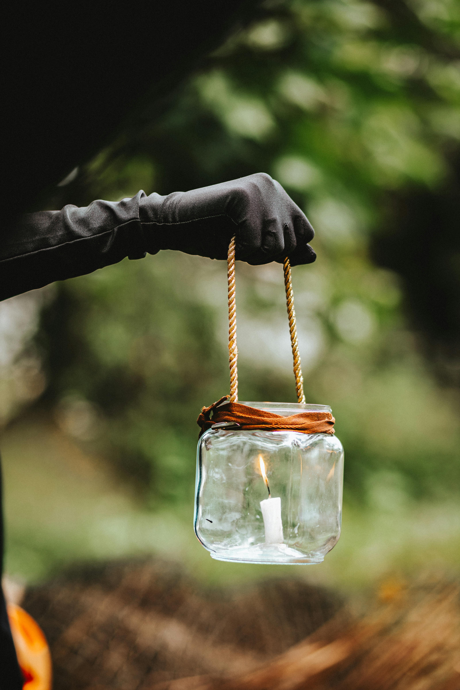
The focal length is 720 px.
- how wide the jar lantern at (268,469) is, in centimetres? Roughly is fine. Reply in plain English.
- Measured across, the jar lantern at (268,469) comes to 12 cm.
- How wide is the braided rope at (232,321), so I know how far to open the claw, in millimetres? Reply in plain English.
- The true width of the braided rope at (232,321) is 5 mm.
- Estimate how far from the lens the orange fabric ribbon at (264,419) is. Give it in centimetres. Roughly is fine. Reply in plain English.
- Relative to the camera, the orange fabric ribbon at (264,419) sits at a depth of 54 cm.
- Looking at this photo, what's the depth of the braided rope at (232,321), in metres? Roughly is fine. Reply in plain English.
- Looking through the camera, the braided rope at (232,321) is about 0.57 m away.
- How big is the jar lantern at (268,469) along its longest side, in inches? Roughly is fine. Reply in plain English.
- In the real world, the longest dimension of the jar lantern at (268,469) is about 10 in.
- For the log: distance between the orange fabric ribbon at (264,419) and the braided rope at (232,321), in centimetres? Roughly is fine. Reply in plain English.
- The orange fabric ribbon at (264,419) and the braided rope at (232,321) sit about 8 cm from each other.
